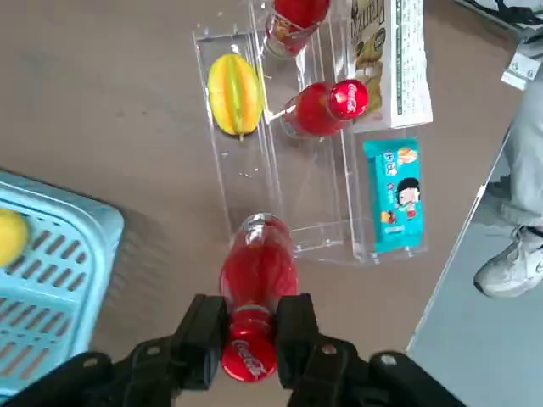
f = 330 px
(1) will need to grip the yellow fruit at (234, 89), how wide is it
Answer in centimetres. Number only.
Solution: 6.8
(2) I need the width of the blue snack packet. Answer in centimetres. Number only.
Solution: 5.0
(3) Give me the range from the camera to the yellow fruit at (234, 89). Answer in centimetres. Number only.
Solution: 41.8
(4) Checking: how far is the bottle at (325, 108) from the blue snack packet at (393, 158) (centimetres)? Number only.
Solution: 11.0
